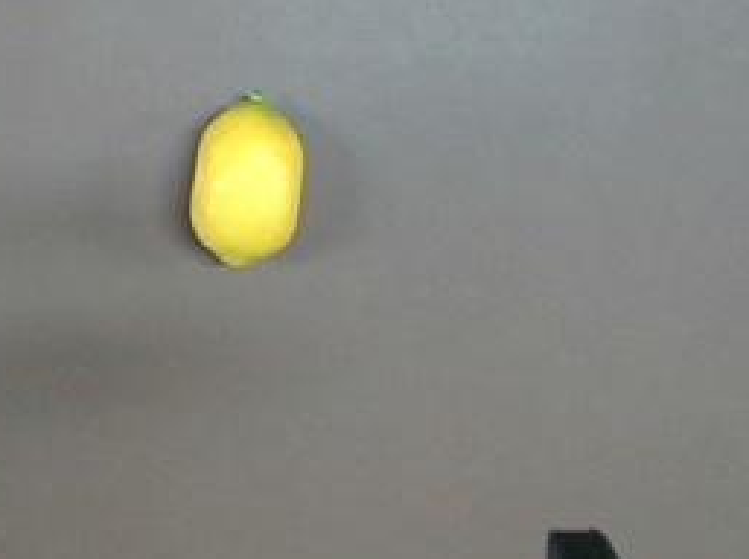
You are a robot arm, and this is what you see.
1. Dragging the yellow lemon to the left in the image: away from the centre or toward the centre?
a) toward the centre b) away from the centre
b)
2. Suppose the picture is rotated 270 degrees counterclockwise. Is the yellow lemon then in the bottom or top half?
a) bottom b) top
b)
